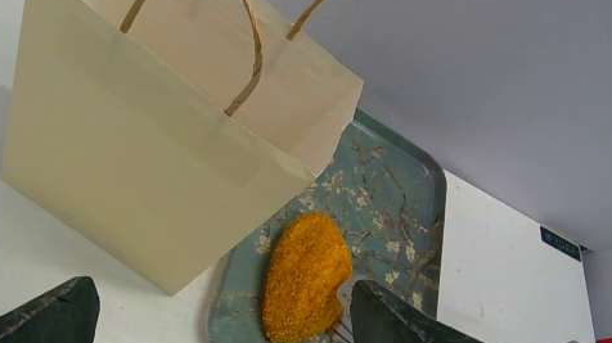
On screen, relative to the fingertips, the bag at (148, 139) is higher.
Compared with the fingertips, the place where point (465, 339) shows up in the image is lower.
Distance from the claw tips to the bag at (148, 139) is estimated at 22.7 centimeters.
